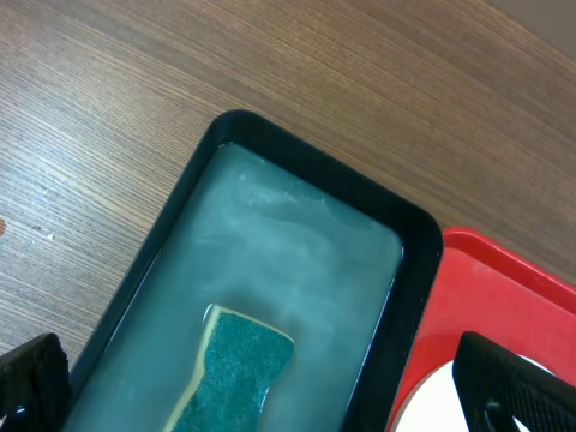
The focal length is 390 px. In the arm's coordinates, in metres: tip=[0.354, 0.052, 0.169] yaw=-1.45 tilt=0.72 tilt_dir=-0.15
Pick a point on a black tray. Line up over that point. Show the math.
Black tray: at (240, 127)
Where the gripper would land: (198, 325)
Error right in the picture ≈ 0.020 m
Error up in the picture ≈ 0.136 m
Picture right, in the arm's axes = (cos(yaw), sin(yaw)) = (cos(-1.45), sin(-1.45)) = (0.121, -0.993)
Picture up, in the arm's axes = (-sin(yaw), cos(yaw)) = (0.993, 0.121)
Move = error right · picture right + error up · picture up = 0.020 · (0.121, -0.993) + 0.136 · (0.993, 0.121) = (0.137, -0.003) m
Target = tip + move = (0.354, 0.052) + (0.137, -0.003) = (0.491, 0.049) m
Length of the move = √(0.137² + (-0.003)²) = 0.137 m
Lined up before moving (within 0.02 m)? 0.137 ≥ 0.02, so no
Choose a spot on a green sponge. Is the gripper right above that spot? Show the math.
Green sponge: at (245, 348)
Where the gripper would land: (198, 325)
Error right in the picture ≈ 0.027 m
Error up in the picture ≈ -0.012 m
Picture right, in the arm's axes = (cos(yaw), sin(yaw)) = (cos(-1.45), sin(-1.45)) = (0.121, -0.993)
Picture up, in the arm's axes = (-sin(yaw), cos(yaw)) = (0.993, 0.121)
Move = error right · picture right + error up · picture up = 0.027 · (0.121, -0.993) + (-0.012) · (0.993, 0.121) = (-0.009, -0.028) m
Target = tip + move = (0.354, 0.052) + (-0.009, -0.028) = (0.345, 0.024) m
Length of the move = √((-0.009)² + (-0.028)²) = 0.029 m
Lined up (within 0.02 m)? 0.029 ≥ 0.02, so no
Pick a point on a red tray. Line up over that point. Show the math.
Red tray: at (496, 298)
Where the gripper would land: (198, 325)
Error right in the picture ≈ 0.247 m
Error up in the picture ≈ 0.022 m
Picture right, in the arm's axes = (cos(yaw), sin(yaw)) = (cos(-1.45), sin(-1.45)) = (0.121, -0.993)
Picture up, in the arm's axes = (-sin(yaw), cos(yaw)) = (0.993, 0.121)
Move = error right · picture right + error up · picture up = 0.247 · (0.121, -0.993) + 0.022 · (0.993, 0.121) = (0.052, -0.243) m
Target = tip + move = (0.354, 0.052) + (0.052, -0.243) = (0.406, -0.191) m
Length of the move = √(0.052² + (-0.243)²) = 0.249 m
Lined up before moving (within 0.02 m)? 0.249 ≥ 0.02, so no
